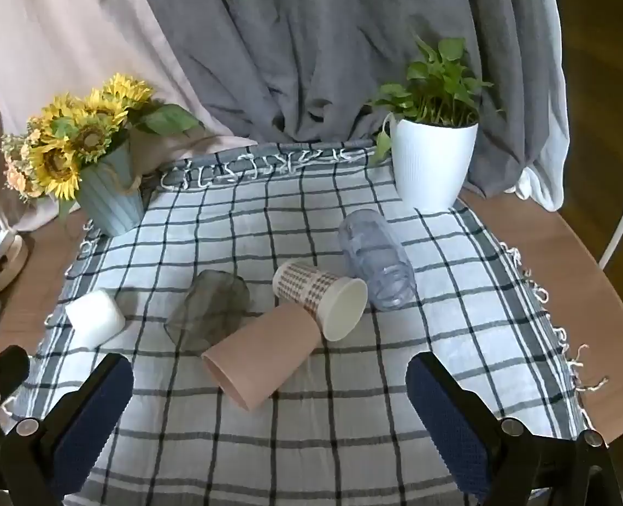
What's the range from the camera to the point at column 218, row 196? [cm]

61.2 centimetres

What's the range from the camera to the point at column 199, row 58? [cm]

50.5 centimetres

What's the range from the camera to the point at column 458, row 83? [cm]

37.5 centimetres

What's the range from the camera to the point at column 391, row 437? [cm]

28.5 centimetres

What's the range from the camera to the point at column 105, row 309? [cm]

36.1 centimetres

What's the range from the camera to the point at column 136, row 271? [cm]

47.7 centimetres

